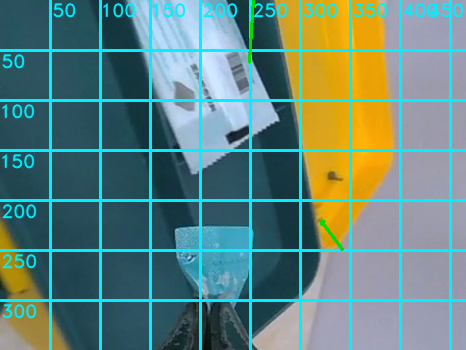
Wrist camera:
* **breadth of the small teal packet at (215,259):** 0.020 meters
